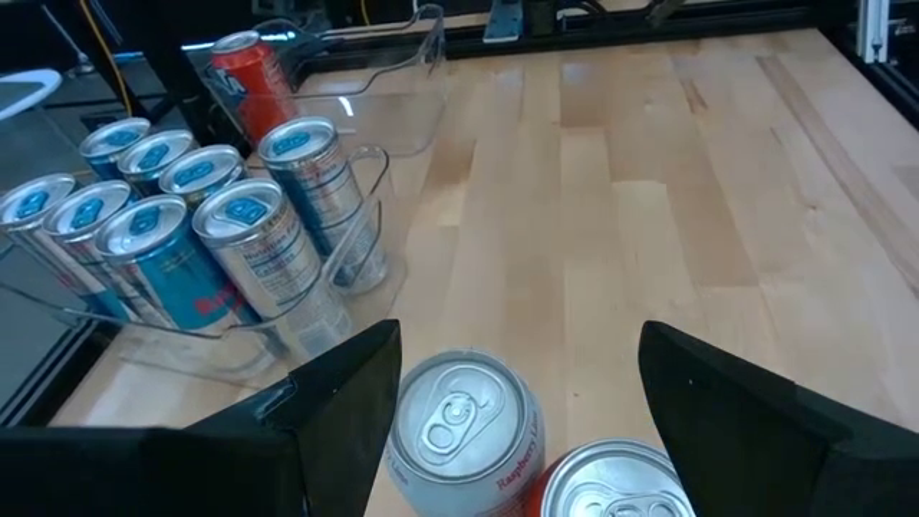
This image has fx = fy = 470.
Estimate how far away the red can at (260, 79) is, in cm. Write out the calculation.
Actual span ≈ 6.2 cm
Edges: (230, 96), (280, 68)
Apparent span = √((280 - 230)² + (96 - 68)²) = 57 px
Depth = focal length × actual span / apparent span = 470 × 6.2 / 57 = 51.1 cm
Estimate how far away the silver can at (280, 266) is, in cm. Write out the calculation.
Actual span ≈ 4.7 cm
Edges: (242, 289), (312, 247)
Apparent span = √((312 - 242)² + (289 - 247)²) = 82 px
Depth = focal length × actual span / apparent span = 470 × 4.7 / 82 = 26.9 cm
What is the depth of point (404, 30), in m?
0.738
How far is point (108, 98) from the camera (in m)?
2.818
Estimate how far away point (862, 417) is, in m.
0.062
